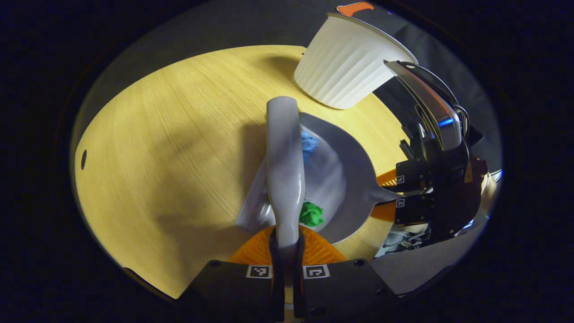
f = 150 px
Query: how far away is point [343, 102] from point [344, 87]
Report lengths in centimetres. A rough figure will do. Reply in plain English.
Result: The direct distance between point [344, 87] and point [343, 102] works out to 5 cm.
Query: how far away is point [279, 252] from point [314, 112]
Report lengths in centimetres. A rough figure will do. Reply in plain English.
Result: The direct distance between point [314, 112] and point [279, 252] works out to 26 cm.
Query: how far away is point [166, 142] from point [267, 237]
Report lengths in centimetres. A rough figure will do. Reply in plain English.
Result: The direct distance between point [267, 237] and point [166, 142] works out to 20 cm.
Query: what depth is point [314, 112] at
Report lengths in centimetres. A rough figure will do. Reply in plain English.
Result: From where the picture was taken, point [314, 112] is about 26 cm away.
